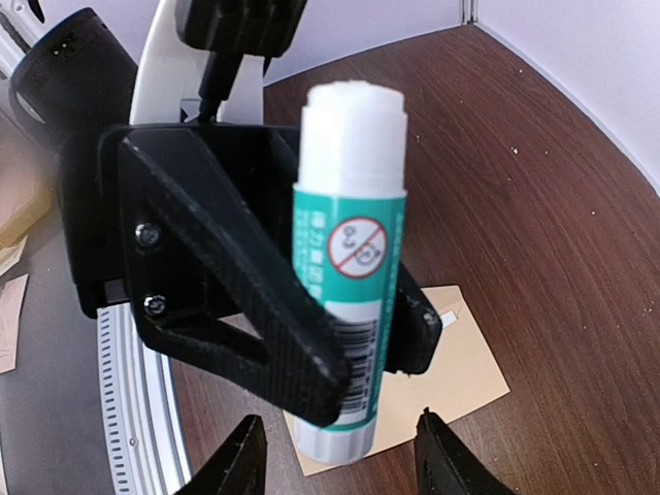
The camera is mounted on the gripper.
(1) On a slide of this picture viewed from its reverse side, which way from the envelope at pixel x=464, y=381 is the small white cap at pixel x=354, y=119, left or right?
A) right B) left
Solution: A)
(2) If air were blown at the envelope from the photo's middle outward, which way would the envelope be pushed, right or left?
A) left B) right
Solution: B)
